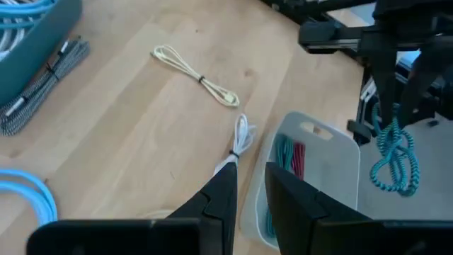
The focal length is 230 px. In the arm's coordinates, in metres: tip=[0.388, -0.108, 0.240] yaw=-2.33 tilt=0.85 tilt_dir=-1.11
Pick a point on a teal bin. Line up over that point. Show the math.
Teal bin: pixel (21, 64)
Where the gripper would land: (173, 213)
Offset right in the picture ≈ -0.207 m
Offset up in the picture ≈ 0.163 m
Picture right, in the arm's axes = (cos(yaw), sin(yaw)) = (cos(-2.33), sin(-2.33)) = (-0.688, -0.725)
Picture up, in the arm's axes = (-sin(yaw), cos(yaw)) = (0.725, -0.688)
Move = offset right · picture right + offset up · picture up = -0.207 · (-0.688, -0.725) + 0.163 · (0.725, -0.688) = (0.261, 0.038) m
Goal = tip + move = (0.388, -0.108) + (0.261, 0.038) = (0.649, -0.070) m
Length of the move = √(0.261² + 0.038²) = 0.264 m
Lined up before the move (within 0.02 m)? 0.264 ≥ 0.02, so no
